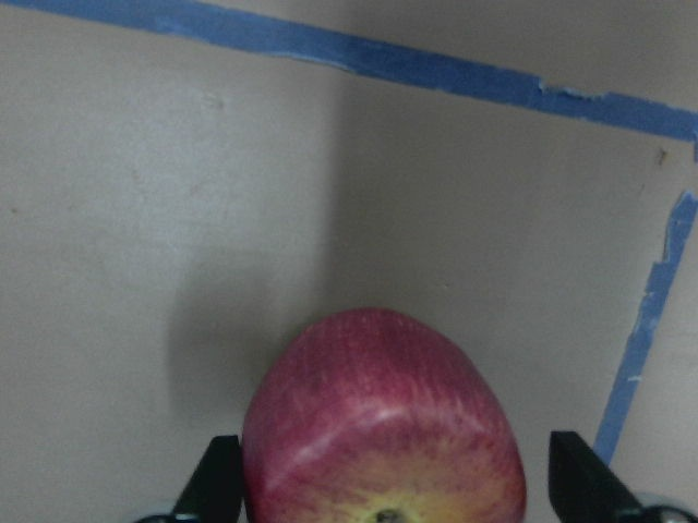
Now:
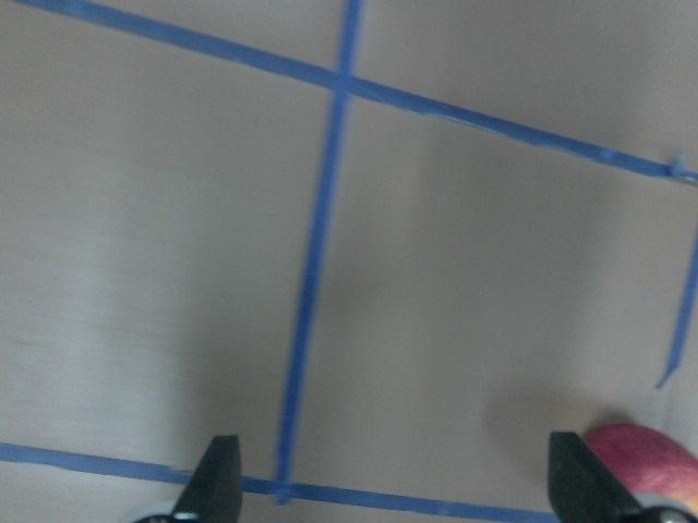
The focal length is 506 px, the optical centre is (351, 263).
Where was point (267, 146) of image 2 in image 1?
out of view
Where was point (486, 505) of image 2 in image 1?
out of view
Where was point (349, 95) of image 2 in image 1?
out of view
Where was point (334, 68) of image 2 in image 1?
out of view
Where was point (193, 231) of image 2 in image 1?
out of view
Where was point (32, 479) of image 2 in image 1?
out of view
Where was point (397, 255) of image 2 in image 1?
out of view
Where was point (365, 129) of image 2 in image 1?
out of view
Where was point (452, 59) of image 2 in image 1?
out of view
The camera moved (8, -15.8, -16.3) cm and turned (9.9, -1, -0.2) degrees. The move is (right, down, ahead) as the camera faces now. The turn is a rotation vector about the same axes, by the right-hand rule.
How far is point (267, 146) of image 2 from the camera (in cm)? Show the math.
In image 1: out of view, so can't triangulate
Estimated depth ≈ 29.7 cm
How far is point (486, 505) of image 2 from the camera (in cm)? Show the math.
In image 1: out of view, so can't triangulate
Estimated depth ≈ 34.2 cm
